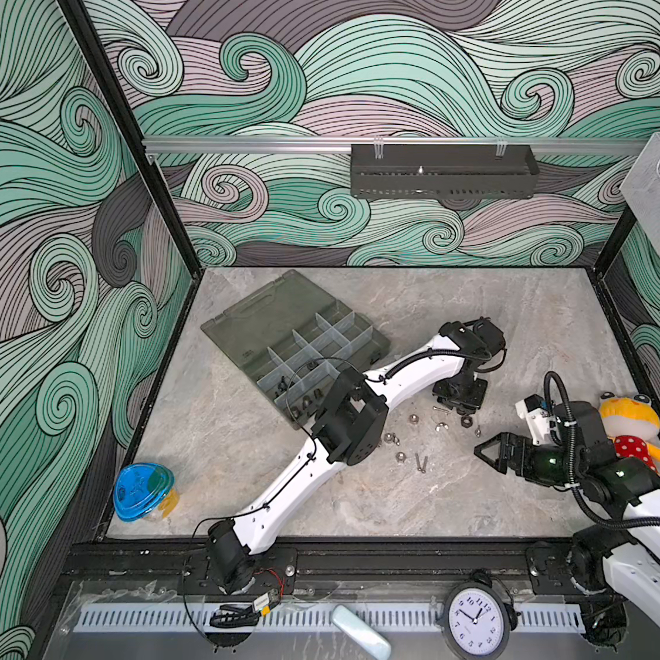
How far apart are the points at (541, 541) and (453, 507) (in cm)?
16.2
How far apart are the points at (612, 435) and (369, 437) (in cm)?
56.2
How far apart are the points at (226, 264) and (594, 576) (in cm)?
112.9
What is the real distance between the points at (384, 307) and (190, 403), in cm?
52.3
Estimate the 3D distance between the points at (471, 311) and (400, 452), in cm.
43.4
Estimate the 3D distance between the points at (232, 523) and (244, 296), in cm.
64.0
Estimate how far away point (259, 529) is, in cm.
64.1
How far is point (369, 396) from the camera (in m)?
0.635
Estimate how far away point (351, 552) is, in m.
0.780
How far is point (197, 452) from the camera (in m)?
0.893
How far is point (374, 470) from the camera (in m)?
0.868
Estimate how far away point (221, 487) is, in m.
0.846
